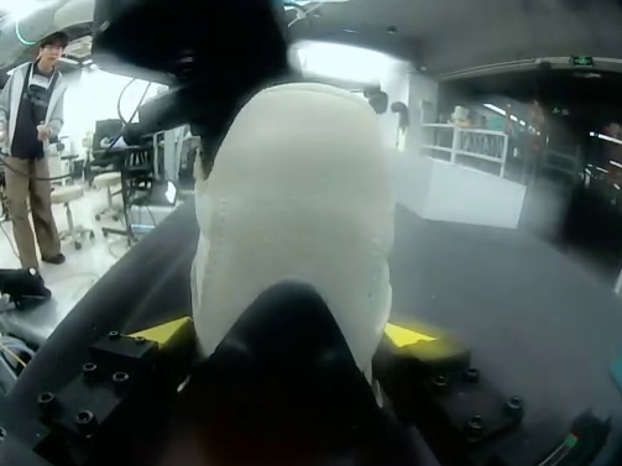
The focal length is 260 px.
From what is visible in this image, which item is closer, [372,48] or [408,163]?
[408,163]

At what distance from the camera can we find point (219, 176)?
70 millimetres

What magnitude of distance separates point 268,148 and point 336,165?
1.9 centimetres

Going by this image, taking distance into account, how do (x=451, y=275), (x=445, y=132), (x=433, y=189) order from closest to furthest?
(x=451, y=275), (x=433, y=189), (x=445, y=132)

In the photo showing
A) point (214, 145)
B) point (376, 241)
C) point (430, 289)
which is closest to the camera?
point (376, 241)

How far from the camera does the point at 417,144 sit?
4.658 meters

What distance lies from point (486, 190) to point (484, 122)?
371.1 cm

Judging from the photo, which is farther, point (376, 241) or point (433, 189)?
point (433, 189)

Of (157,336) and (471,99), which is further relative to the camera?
(471,99)

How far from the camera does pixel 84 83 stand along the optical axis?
2914 mm

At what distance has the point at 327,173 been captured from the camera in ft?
0.229

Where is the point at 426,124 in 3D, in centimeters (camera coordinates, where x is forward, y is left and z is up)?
(450.5, -232.0, 212.0)

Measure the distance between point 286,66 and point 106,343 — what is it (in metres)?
0.135

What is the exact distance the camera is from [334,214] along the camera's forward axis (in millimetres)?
71

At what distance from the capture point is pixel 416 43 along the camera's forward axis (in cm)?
398.2

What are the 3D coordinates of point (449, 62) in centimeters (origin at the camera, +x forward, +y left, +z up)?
(358.2, -266.6, 310.9)

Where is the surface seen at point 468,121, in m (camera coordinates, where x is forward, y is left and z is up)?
(3.267, -2.488, 1.694)

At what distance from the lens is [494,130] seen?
271.5 cm

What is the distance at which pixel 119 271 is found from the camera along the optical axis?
167mm

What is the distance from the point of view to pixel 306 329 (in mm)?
67

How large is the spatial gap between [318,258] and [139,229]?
6.646ft

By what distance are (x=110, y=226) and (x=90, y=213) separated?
68.4cm
